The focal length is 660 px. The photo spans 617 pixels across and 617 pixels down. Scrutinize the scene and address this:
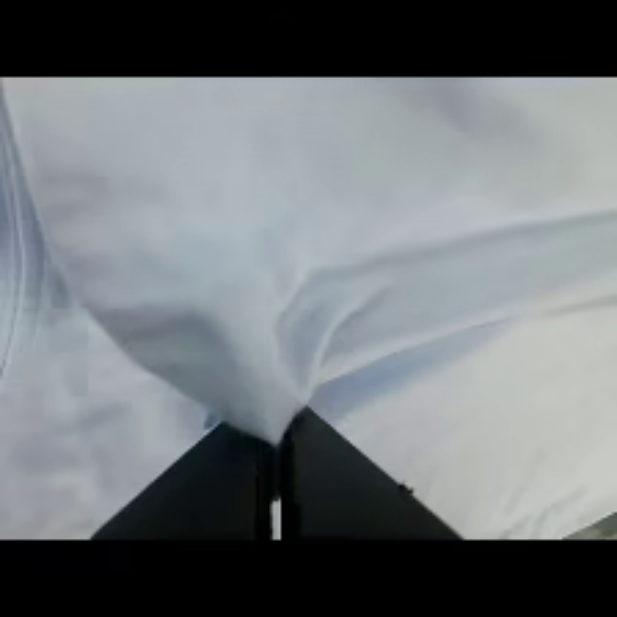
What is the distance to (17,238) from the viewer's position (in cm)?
16.7
